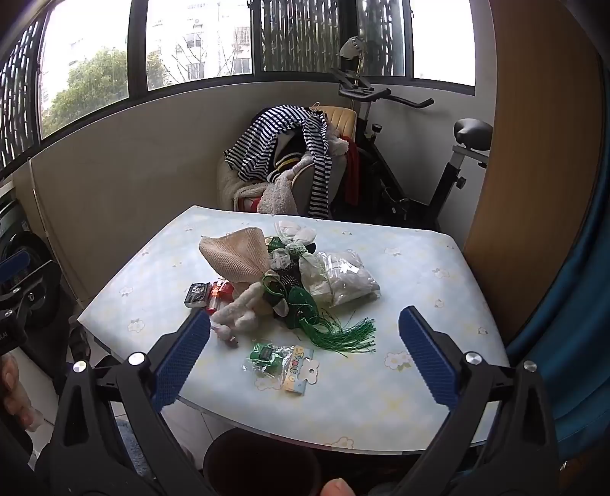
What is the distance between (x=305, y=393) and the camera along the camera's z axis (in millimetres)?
287

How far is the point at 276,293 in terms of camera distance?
1.205 feet

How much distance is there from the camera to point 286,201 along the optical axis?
2.712ft

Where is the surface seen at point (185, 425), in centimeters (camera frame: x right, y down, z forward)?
(-42.4, 64.0, 56.3)

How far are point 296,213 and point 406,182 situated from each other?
2.716ft

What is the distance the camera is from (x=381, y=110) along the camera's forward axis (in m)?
1.246

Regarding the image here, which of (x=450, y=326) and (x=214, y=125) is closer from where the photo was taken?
(x=450, y=326)

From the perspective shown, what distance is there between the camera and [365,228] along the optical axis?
657mm

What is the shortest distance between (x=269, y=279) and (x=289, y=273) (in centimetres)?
3.9

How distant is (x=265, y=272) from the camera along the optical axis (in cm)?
40.8

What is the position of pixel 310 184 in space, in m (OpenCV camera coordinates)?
(0.018, -0.221, 0.852)

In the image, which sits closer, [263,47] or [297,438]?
[297,438]

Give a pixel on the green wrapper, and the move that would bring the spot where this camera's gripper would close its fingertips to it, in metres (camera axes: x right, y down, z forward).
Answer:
(266, 356), offset (-0.059, 0.131, 0.191)

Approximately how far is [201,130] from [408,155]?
116.8 centimetres

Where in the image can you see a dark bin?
[263,461]

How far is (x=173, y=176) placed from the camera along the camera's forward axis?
3.526ft

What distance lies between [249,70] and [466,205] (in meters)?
1.480

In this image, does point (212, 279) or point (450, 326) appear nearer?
point (450, 326)

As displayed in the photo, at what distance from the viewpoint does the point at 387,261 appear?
528 millimetres
